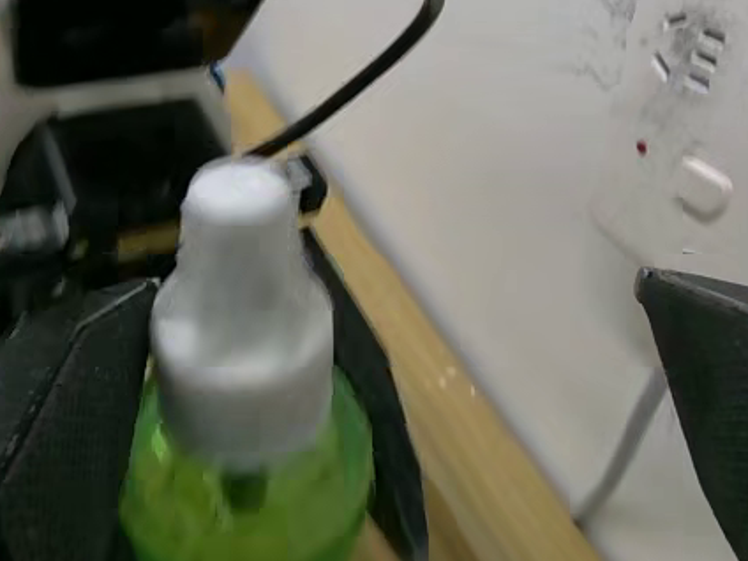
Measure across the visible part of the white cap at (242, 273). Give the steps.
Actual span ≈ 4.4 cm
Opposite edges: (242, 159), (242, 468)
Apparent span = 468 − 159 = 309 px
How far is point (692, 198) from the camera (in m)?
0.22
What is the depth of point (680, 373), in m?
0.09
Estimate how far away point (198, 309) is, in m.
0.09
